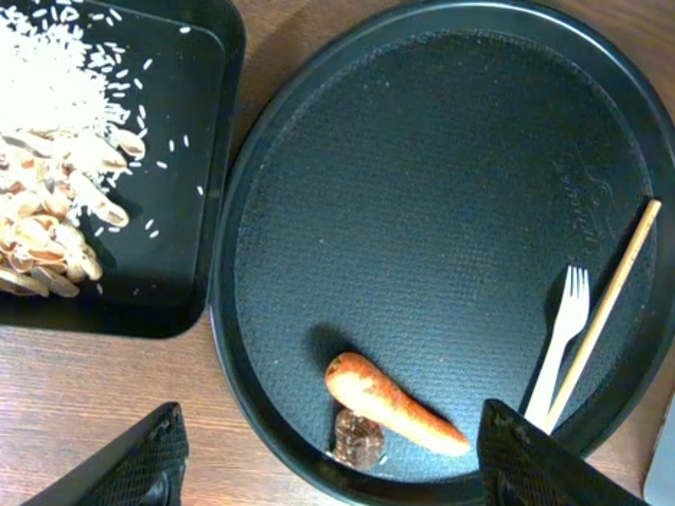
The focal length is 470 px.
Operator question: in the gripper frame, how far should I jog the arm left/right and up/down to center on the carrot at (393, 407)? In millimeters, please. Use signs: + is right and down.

38, 162

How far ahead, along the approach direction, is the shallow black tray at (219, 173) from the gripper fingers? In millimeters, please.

201

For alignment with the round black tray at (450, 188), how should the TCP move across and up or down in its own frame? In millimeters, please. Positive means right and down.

77, 24

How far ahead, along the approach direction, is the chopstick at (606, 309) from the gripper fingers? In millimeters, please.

246

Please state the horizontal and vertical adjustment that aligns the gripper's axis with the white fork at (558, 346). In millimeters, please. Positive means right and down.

171, 147

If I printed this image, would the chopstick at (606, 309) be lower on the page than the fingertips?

no

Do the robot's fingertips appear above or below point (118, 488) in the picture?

above

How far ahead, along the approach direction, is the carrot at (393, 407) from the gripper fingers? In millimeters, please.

177

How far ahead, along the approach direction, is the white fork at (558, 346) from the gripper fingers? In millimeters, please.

226

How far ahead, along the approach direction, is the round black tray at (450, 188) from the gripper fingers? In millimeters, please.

241

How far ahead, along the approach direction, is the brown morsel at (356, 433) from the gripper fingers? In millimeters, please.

175

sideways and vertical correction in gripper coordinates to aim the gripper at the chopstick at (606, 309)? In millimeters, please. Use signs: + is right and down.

214, 125

